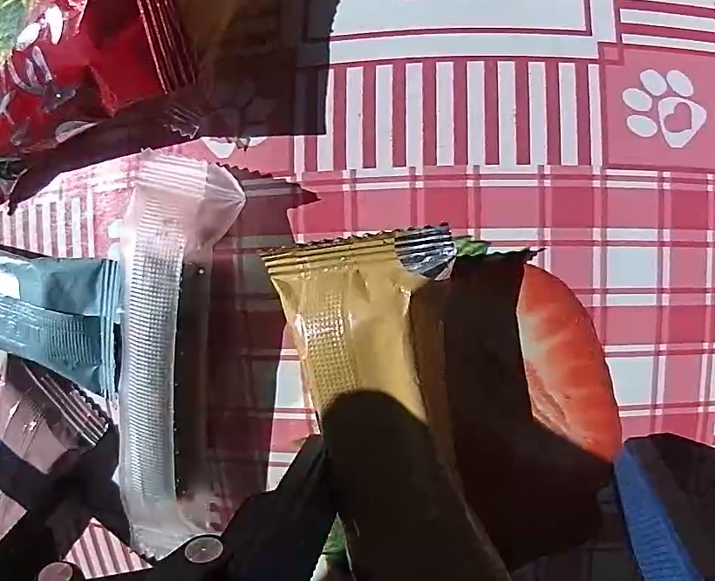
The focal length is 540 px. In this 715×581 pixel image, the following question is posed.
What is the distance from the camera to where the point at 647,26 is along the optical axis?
89 mm

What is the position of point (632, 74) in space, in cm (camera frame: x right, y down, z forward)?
(5.3, -4.4, 9.1)

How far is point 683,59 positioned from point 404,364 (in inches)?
3.27

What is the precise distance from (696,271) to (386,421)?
6.8 centimetres

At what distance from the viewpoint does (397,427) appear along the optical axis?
3.50 inches

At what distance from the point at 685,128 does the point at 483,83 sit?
0.042 meters

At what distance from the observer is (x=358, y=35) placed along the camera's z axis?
102 millimetres

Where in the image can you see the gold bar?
(374, 373)

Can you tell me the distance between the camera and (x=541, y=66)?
9.5cm

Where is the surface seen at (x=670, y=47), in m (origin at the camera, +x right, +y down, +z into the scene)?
(0.061, -0.051, 0.088)

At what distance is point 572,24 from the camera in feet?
0.303

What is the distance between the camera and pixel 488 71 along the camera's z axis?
0.319ft

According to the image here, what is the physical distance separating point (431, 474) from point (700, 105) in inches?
3.54

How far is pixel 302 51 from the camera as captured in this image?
105 millimetres

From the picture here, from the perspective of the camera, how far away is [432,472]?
3.47 inches
